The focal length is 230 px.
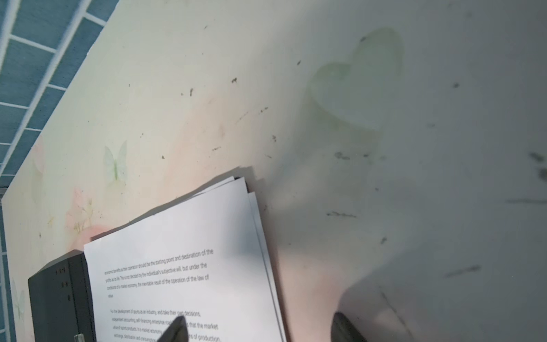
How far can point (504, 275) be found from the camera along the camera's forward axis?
0.233 ft

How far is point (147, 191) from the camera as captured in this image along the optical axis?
0.542ft

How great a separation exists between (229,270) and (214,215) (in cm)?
2.9

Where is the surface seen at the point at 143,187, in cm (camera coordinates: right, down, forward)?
(-9.9, 1.2, 16.8)

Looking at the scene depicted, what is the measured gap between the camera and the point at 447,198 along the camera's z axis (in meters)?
0.079

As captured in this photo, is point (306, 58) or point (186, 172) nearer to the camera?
point (306, 58)

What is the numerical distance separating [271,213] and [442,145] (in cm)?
6.8

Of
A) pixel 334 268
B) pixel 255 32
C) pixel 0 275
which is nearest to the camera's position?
pixel 334 268

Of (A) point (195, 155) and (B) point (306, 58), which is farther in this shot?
(A) point (195, 155)

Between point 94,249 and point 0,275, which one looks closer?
point 94,249

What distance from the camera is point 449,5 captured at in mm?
82

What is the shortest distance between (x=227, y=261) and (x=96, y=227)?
0.173 m

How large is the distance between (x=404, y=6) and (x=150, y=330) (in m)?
0.222

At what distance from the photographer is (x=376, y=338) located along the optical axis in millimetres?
85

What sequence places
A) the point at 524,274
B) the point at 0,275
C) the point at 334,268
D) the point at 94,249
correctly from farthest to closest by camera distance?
the point at 0,275
the point at 94,249
the point at 334,268
the point at 524,274

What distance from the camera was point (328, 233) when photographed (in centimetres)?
9.6

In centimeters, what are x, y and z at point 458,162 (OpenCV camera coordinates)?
(5.7, -0.2, 7.8)

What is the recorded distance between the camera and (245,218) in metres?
0.116

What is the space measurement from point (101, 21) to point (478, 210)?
0.322 metres

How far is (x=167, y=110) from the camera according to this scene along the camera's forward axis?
155 mm

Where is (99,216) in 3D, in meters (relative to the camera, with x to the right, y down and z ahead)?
(-0.168, 0.042, 0.207)

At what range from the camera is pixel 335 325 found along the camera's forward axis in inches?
3.30
